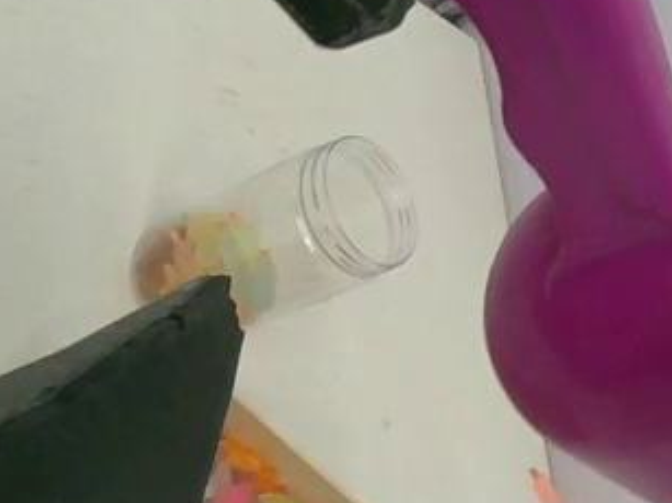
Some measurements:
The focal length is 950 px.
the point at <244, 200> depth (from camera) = 43.1 cm
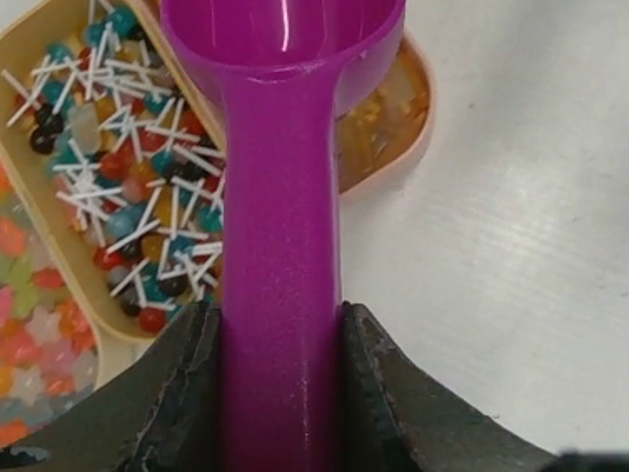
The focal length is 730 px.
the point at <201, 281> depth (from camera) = 37.0 cm
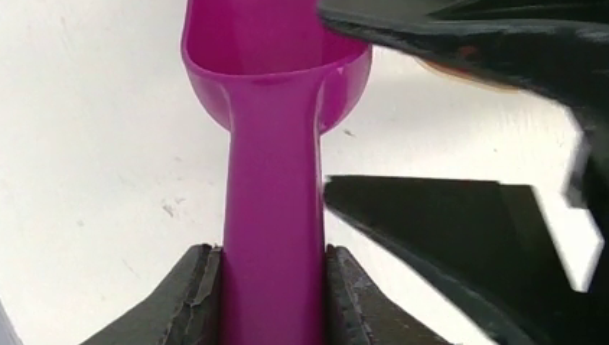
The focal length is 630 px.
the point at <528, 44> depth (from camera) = 13.9 cm
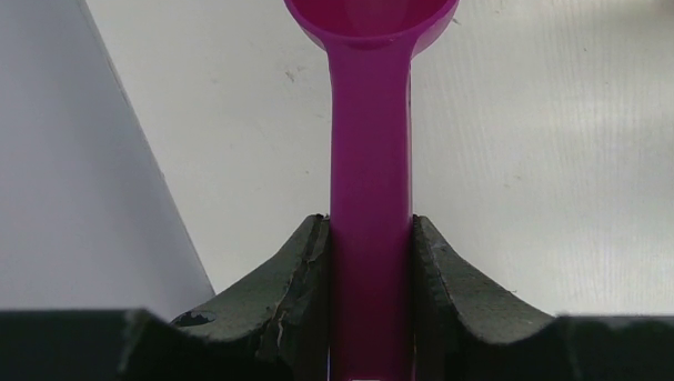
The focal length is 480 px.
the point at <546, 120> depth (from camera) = 33.7 cm
